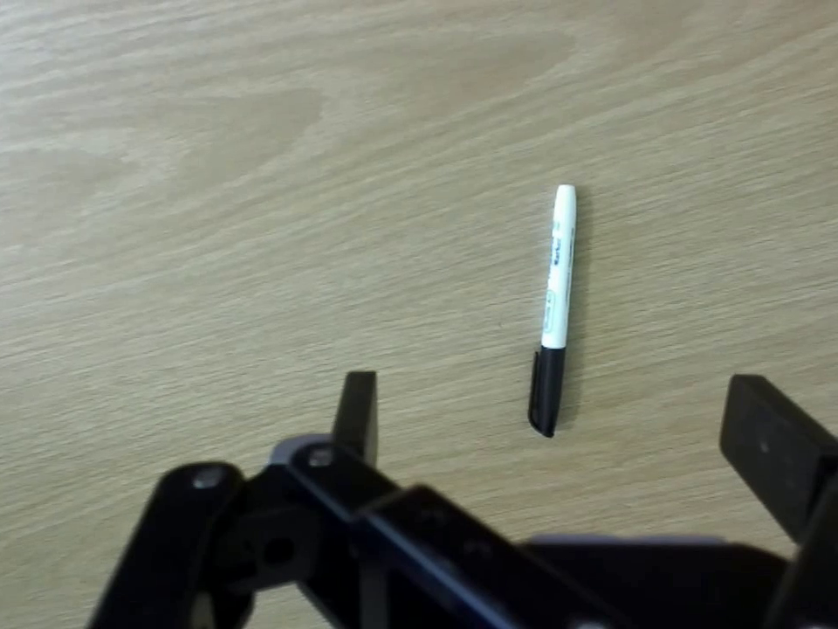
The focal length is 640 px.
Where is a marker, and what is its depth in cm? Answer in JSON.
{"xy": [558, 298], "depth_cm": 34.3}
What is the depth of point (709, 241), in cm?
34.6
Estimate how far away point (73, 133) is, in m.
0.325
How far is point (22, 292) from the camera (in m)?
0.344
